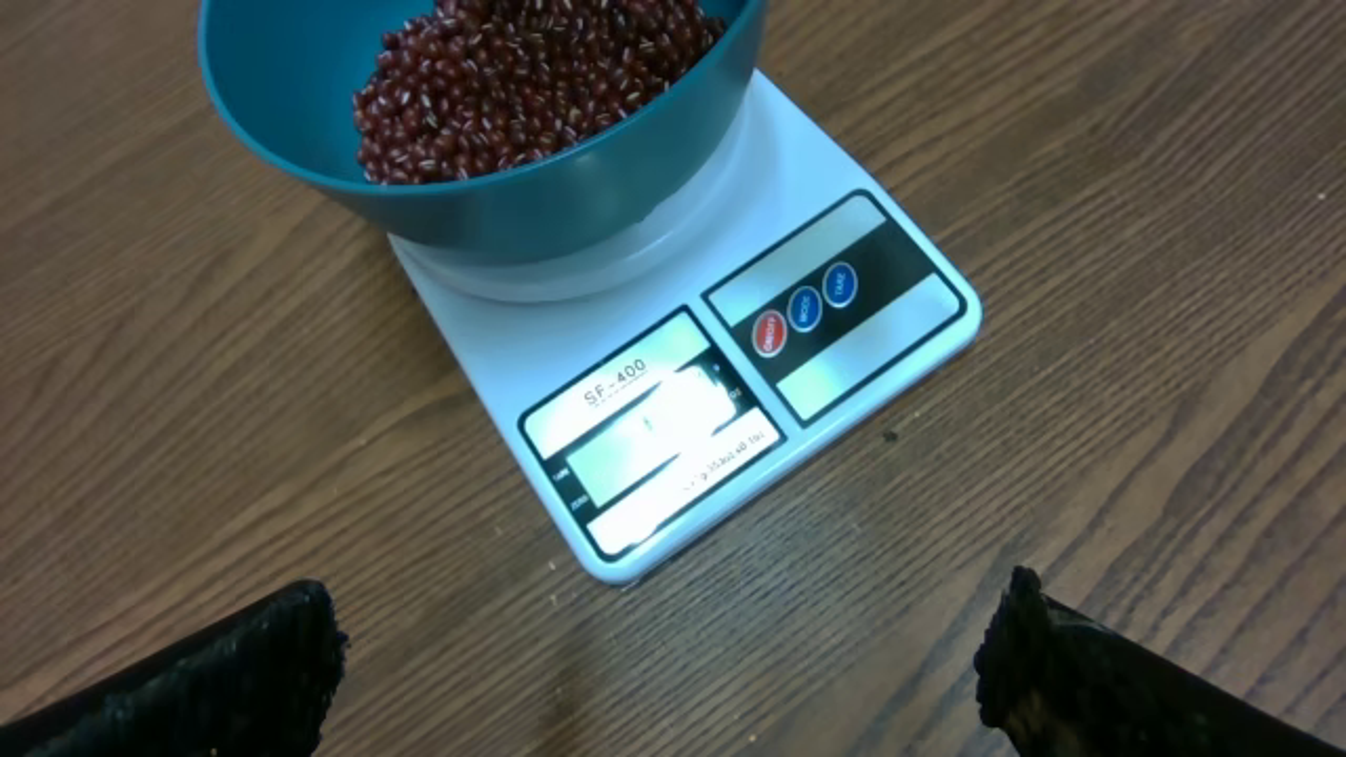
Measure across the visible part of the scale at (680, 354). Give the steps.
Actual span ~ 15.2 cm
Edge pixels: (494, 420), (877, 183)
Span in the image = sqrt((877 - 494)**2 + (420 - 183)**2) = 450 px
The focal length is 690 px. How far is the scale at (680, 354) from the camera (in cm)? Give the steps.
Distance from the camera = focal length * actual span / span in the image = 690 * 15.2 / 450 = 23.3 cm
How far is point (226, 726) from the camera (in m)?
0.07
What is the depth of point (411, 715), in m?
0.21
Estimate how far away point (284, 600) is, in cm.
8.5
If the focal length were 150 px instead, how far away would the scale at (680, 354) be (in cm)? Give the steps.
Distance from the camera = focal length * actual span / span in the image = 150 * 15.2 / 450 = 5.1 cm
